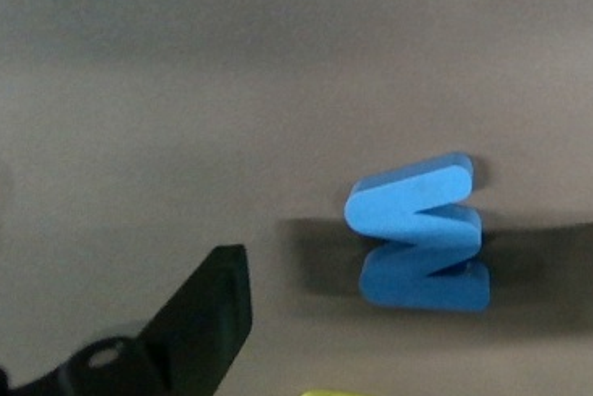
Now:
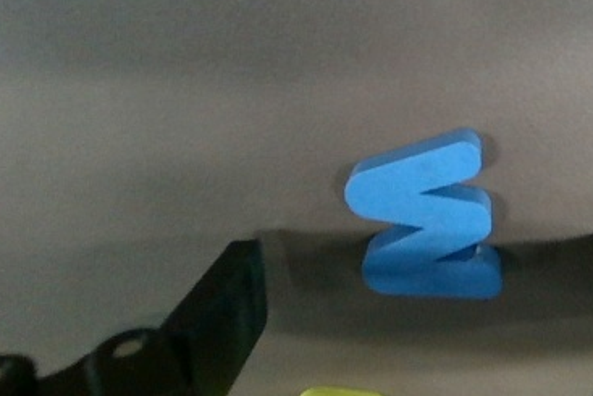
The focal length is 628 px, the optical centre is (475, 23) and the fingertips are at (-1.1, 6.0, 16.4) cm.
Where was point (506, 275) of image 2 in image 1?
[495, 289]
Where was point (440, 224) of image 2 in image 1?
[432, 242]
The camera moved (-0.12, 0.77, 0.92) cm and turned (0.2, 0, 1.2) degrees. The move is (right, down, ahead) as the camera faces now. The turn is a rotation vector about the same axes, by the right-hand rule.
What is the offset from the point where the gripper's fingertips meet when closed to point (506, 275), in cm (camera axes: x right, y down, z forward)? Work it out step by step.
Same point in image 1: (495, 289)
Lens distortion: small
With the camera's turn undone = (495, 289) rotated by (-0.2, 0, -1.2) degrees = (501, 291)
Disparity in y = 291 − 275 = 16 px
Pixels from centre = 291 − 23 = 268 px
Depth = (focal length × move down − pixels from centre × move ahead) / disparity = (628 × 0.77 − 268 × 0.92) / 16 = (483.56 − 246.56) / 16 = 237 / 16 = 14.8 cm
Right of the camera = (x − centre x) × depth / focal length = (506 − 475) × 14.8 / 628 = 0.7 cm
Down from the camera = (y − centre y) × depth / focal length = (275 − 23) × 14.8 / 628 = 5.9 cm
From the fingertips = (right, down, depth) − fingertips = (0.7, 5.9, 14.8) − (-1.1, 6.0, 16.4) = (1.8, -0.1, -1.6) cm
If I closed now, would that point be between the fingertips? yes
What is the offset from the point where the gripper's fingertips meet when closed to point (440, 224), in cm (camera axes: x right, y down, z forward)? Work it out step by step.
Same point in image 1: (432, 242)
Lens distortion: small
With the camera's turn undone = (432, 242) rotated by (-0.2, 0, -1.2) degrees = (437, 245)
Disparity in y = 245 − 224 = 21 px
Pixels from centre = 245 − 23 = 222 px
Depth = (focal length × move down − pixels from centre × move ahead) / disparity = (628 × 0.77 − 222 × 0.92) / 21 = (483.56 − 204.24) / 21 = 279.32 / 21 = 13.3 cm
Right of the camera = (x − centre x) × depth / focal length = (440 − 475) × 13.3 / 628 = -0.7 cm
Down from the camera = (y − centre y) × depth / focal length = (224 − 23) × 13.3 / 628 = 4.3 cm
From the fingertips = (right, down, depth) − fingertips = (-0.7, 4.3, 13.3) − (-1.1, 6.0, 16.4) = (0.4, -1.7, -3.1) cm
If I closed now, would that point be between the fingertips? no
